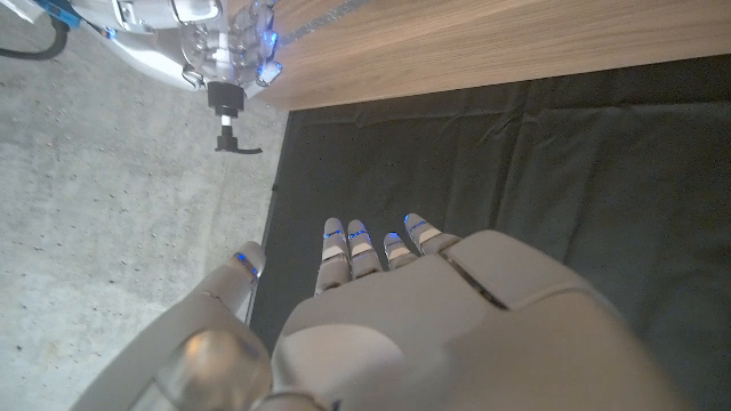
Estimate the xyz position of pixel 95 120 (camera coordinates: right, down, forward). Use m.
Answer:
(-0.640, -0.202, 0.619)

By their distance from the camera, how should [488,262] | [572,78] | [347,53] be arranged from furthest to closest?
[347,53] → [572,78] → [488,262]

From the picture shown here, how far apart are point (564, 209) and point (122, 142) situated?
38.56 inches

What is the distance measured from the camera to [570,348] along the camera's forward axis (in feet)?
0.153

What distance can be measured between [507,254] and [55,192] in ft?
2.982

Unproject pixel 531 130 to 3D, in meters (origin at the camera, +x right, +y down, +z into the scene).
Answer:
(0.290, -0.125, 0.431)

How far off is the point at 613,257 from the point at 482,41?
34.2 centimetres

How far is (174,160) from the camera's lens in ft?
2.424

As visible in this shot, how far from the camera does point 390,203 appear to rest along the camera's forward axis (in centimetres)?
60.9

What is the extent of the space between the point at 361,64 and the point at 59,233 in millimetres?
785

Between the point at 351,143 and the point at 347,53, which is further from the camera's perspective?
the point at 351,143

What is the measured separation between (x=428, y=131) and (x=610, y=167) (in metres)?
0.298

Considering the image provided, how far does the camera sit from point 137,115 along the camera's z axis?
0.670 metres

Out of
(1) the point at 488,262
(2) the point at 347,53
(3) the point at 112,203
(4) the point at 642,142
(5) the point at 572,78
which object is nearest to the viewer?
(1) the point at 488,262

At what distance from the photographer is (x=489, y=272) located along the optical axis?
0.209 ft

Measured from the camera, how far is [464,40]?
0.377 meters

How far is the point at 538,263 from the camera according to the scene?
61 mm

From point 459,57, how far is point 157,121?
77.2 centimetres

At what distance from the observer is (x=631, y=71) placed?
0.356 meters

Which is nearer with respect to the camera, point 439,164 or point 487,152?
point 487,152

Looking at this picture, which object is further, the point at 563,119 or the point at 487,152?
the point at 487,152

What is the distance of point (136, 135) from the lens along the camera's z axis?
67.4 cm

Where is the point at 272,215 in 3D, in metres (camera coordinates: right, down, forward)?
(-0.321, 0.013, 0.941)
